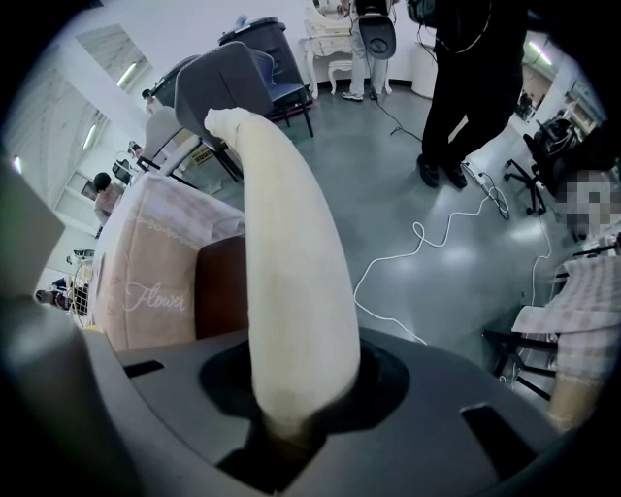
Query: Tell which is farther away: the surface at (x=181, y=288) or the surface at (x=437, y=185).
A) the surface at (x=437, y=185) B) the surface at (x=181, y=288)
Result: A
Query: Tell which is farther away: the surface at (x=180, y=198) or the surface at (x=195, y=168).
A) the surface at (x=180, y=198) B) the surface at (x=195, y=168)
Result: B
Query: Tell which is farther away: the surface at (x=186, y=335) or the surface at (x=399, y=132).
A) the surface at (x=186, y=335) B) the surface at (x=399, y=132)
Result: B
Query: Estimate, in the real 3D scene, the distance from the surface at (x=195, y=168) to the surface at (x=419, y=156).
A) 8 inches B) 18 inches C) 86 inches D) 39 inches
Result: C
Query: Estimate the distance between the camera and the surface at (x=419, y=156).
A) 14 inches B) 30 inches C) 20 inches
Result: B
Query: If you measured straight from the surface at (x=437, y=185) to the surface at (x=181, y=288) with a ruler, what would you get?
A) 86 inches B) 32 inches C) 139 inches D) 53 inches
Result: D
